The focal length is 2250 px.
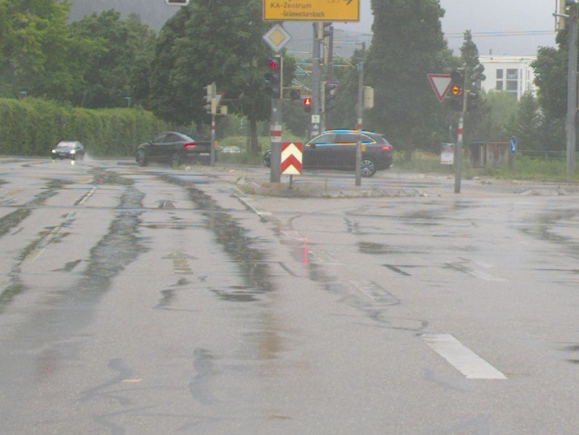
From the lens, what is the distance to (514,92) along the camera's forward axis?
196 feet

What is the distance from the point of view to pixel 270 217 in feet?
198

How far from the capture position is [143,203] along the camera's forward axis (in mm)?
60201

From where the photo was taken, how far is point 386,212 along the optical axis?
198 ft

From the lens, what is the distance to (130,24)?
5996cm

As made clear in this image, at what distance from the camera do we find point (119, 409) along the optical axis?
12208 mm

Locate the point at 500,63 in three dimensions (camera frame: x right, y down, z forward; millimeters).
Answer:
(5623, -4080, 59818)

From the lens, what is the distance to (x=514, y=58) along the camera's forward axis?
59740 mm

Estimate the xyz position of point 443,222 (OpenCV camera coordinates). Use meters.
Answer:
(4.12, 0.15, 60.18)

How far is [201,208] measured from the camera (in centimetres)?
6029

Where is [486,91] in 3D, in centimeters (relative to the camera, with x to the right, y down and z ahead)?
(524, -331, 5977)

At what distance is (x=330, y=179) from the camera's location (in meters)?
53.2
